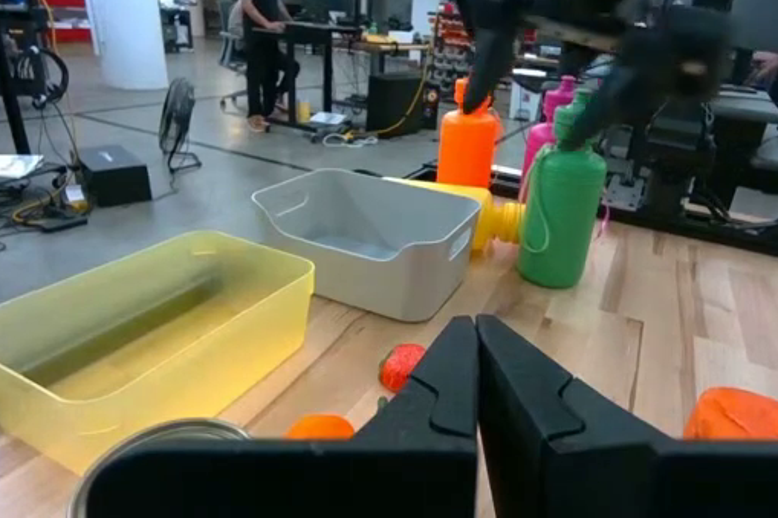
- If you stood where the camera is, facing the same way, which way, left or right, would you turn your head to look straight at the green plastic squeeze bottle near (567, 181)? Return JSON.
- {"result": "right"}
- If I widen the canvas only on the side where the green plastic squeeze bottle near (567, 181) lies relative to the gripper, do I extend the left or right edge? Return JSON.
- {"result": "right"}
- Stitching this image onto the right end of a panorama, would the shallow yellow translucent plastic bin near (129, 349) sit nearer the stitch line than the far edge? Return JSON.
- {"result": "yes"}
